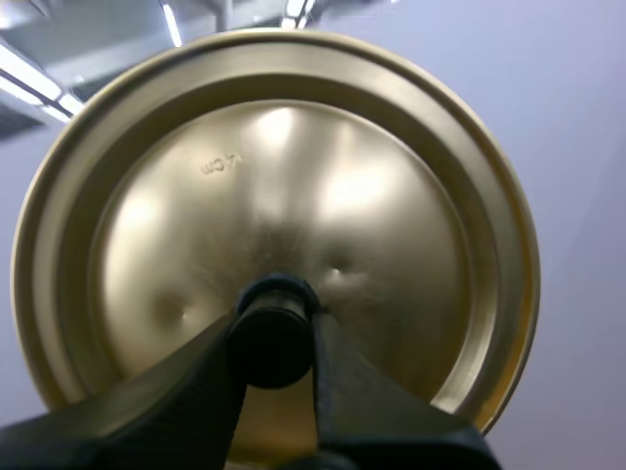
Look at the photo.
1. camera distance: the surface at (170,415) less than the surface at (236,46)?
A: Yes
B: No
A
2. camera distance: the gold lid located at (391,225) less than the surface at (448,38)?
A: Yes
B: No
A
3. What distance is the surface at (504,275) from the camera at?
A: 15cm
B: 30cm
A
